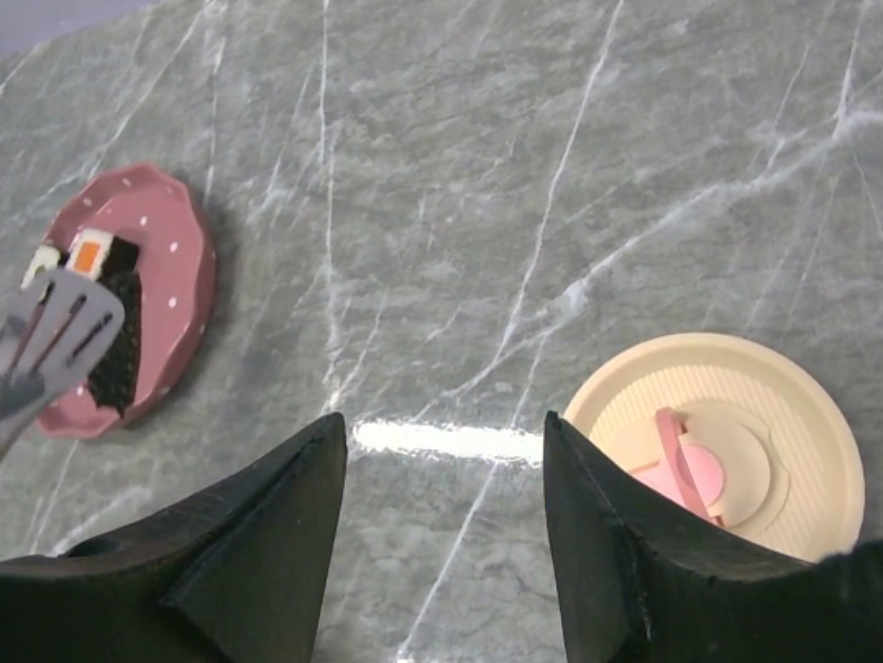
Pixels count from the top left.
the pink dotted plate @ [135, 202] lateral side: left
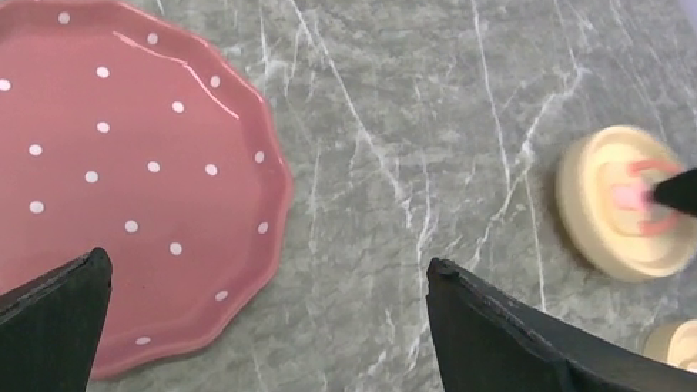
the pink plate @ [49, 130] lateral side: left
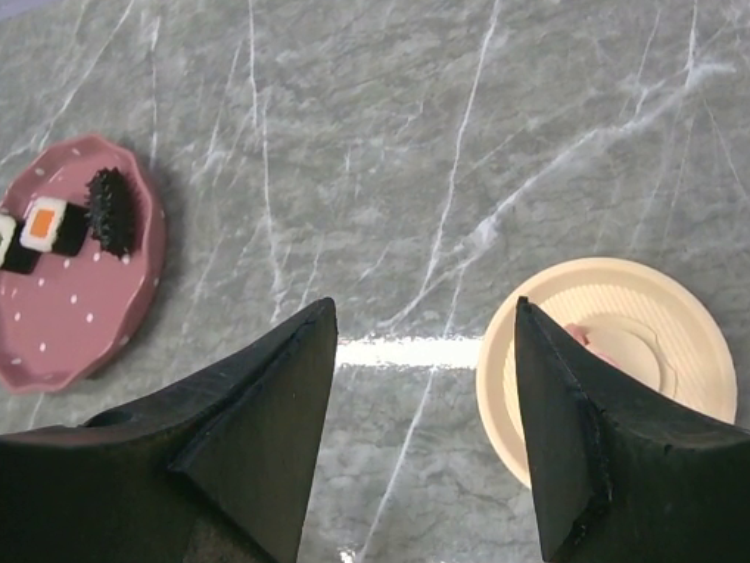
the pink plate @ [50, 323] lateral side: left
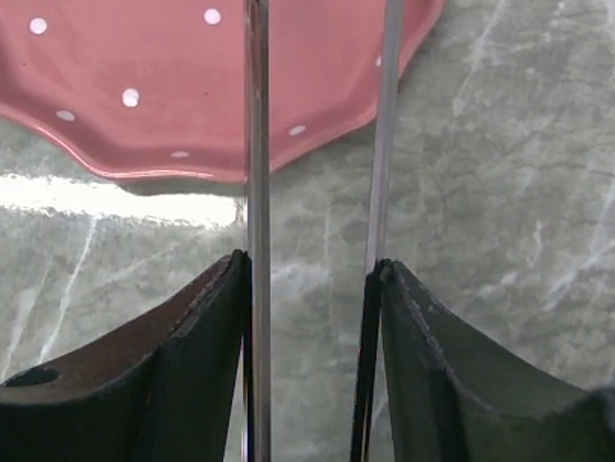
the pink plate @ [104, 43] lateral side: left
